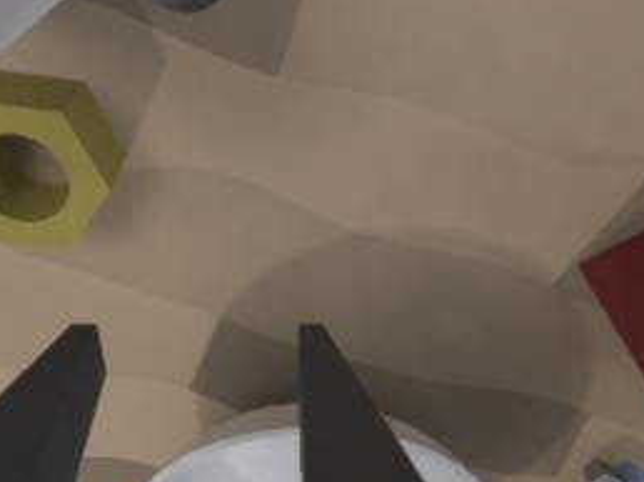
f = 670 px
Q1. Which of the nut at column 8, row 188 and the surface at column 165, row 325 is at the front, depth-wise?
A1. The nut at column 8, row 188.

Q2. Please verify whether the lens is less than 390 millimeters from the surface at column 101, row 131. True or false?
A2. True.

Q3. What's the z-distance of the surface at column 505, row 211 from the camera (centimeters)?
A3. 19.1 centimeters.

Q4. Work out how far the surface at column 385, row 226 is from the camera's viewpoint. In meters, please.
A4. 0.192 meters.

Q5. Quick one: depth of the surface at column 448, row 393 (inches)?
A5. 9.1 inches.

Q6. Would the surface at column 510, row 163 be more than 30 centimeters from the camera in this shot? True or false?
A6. False.

